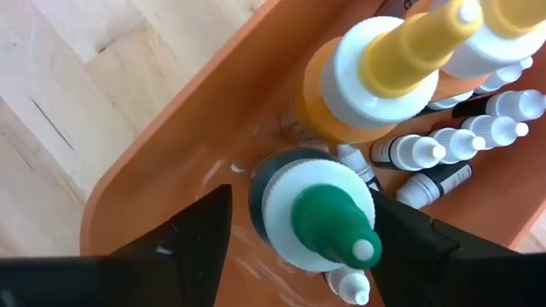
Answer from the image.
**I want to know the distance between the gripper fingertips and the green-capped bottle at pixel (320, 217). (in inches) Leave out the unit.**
2.2

